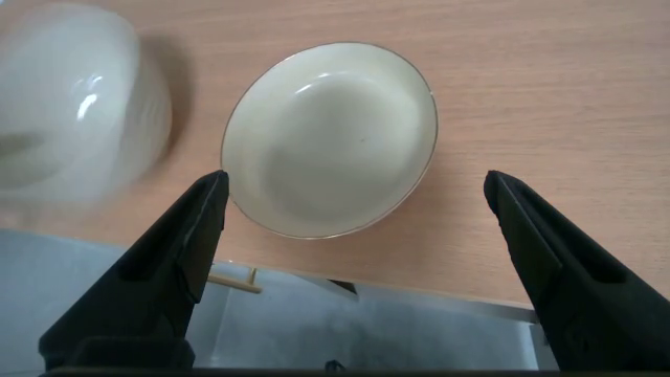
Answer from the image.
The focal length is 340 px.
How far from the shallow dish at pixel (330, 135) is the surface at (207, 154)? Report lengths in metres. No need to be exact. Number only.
0.11

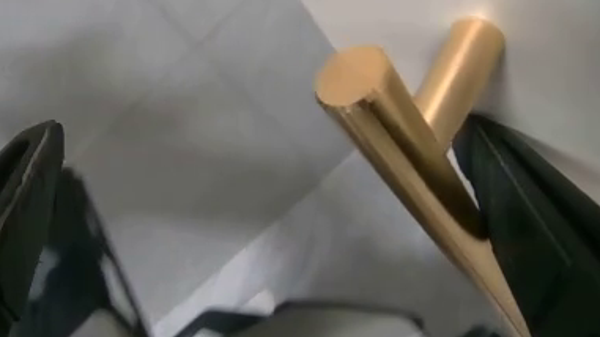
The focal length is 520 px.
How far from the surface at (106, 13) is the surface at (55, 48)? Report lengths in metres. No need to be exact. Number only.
0.07

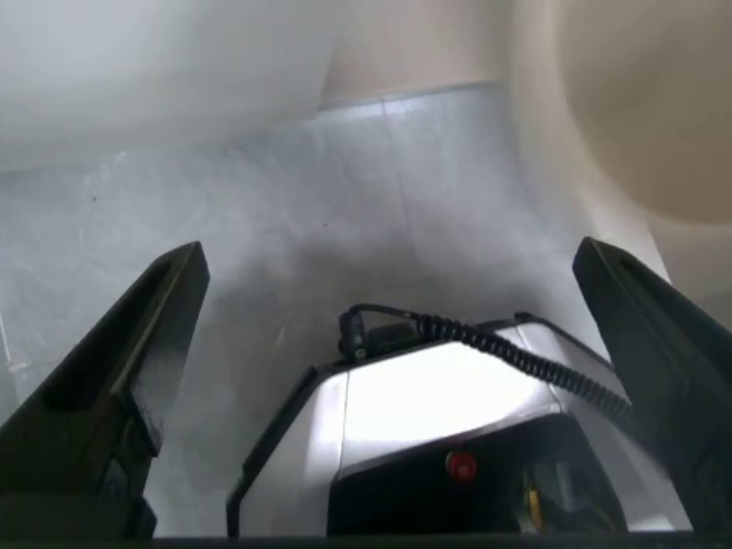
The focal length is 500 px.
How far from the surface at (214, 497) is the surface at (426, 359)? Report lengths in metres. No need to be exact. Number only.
0.40

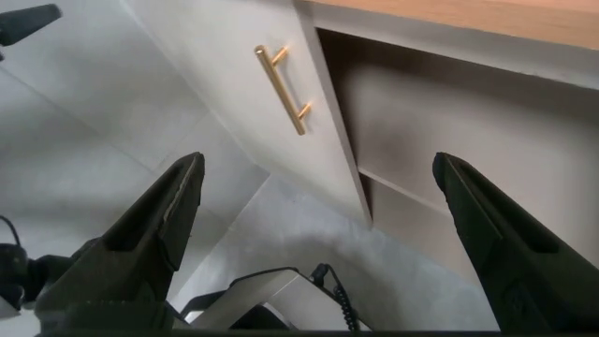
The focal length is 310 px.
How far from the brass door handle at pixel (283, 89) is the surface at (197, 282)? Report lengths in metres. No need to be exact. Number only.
0.85

